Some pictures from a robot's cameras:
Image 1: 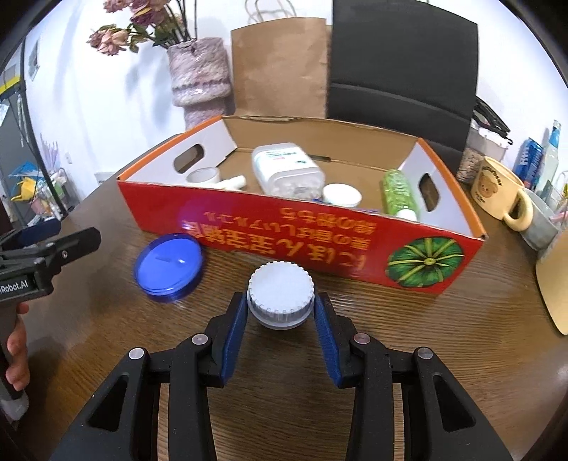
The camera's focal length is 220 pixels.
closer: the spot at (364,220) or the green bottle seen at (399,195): the spot at (364,220)
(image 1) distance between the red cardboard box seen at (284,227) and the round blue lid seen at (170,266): 100 millimetres
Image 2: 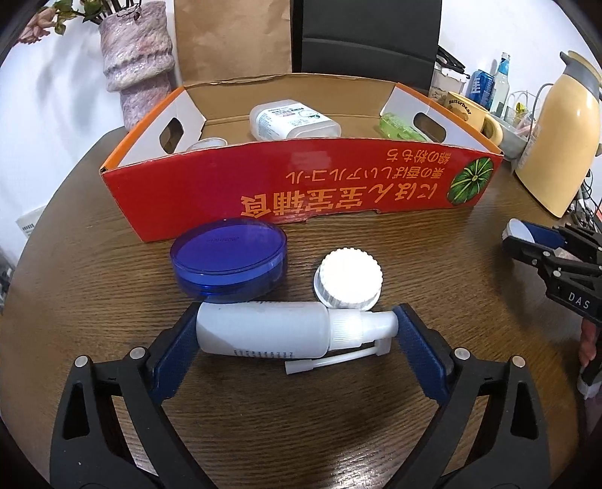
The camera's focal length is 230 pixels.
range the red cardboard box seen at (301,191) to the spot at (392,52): 346 millimetres
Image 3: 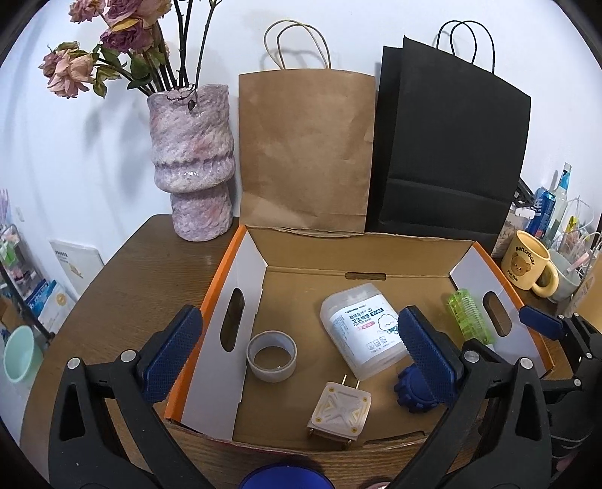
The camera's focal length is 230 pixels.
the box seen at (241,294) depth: 220 millimetres
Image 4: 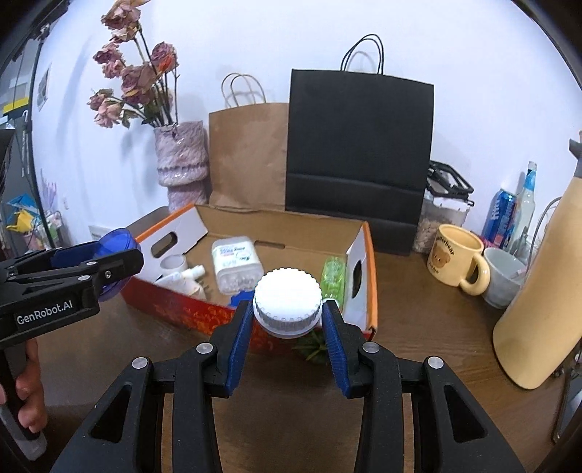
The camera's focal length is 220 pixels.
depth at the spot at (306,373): 194 millimetres
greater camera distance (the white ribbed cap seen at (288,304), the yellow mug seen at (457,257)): the yellow mug
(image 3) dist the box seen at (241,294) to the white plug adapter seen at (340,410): 142 millimetres
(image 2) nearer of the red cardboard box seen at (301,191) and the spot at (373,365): the spot at (373,365)
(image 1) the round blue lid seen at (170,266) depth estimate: 163 millimetres
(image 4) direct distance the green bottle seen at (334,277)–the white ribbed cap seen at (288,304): 174 millimetres
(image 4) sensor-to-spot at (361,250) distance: 301 millimetres
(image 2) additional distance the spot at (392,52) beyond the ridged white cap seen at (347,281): 151 millimetres
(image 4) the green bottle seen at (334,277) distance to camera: 278 millimetres
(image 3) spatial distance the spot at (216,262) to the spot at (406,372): 274 millimetres
